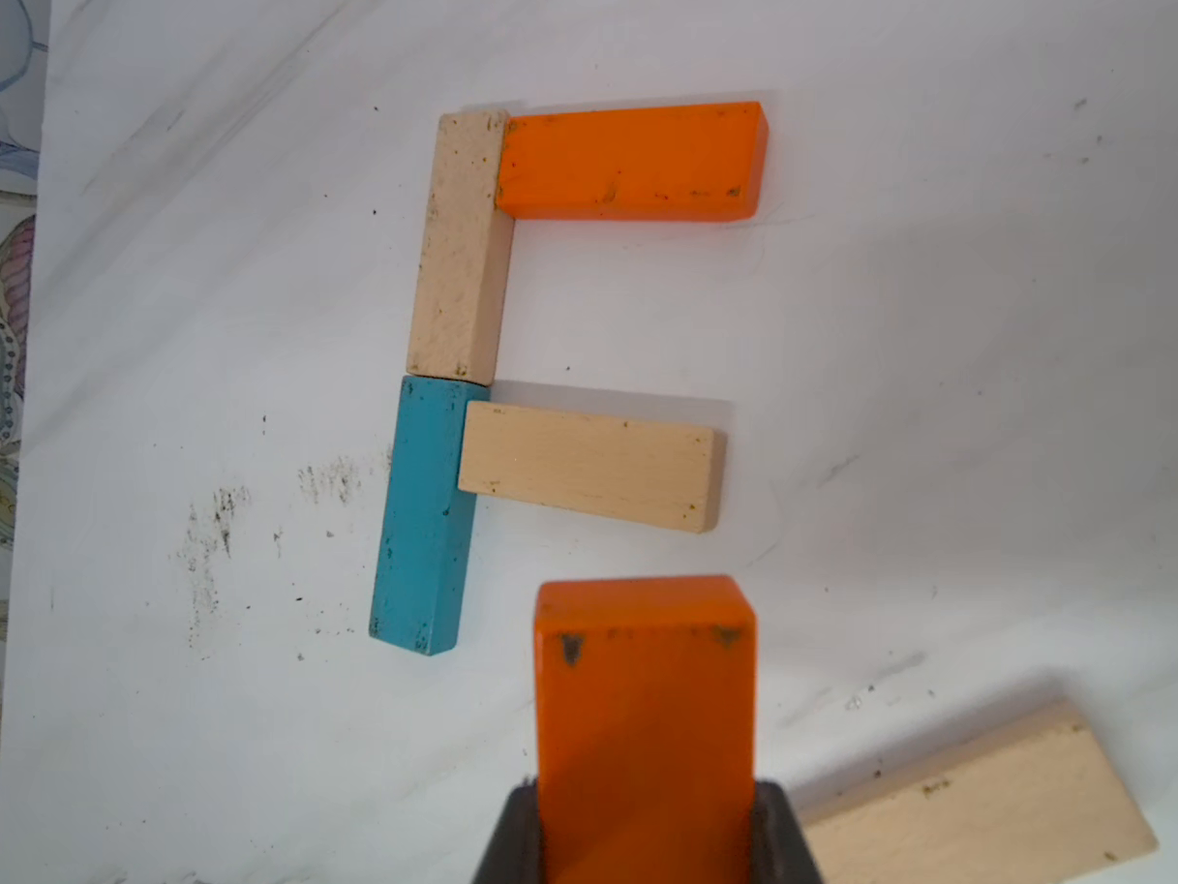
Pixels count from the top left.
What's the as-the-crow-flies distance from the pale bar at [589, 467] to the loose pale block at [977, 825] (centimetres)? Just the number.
13.4
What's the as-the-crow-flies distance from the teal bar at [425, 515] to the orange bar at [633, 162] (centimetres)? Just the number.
13.0
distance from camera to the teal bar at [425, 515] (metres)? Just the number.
0.226
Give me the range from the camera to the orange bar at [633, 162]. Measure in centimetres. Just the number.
20.4
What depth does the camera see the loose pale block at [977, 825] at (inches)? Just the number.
6.1
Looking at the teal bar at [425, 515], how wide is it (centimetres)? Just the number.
3.3
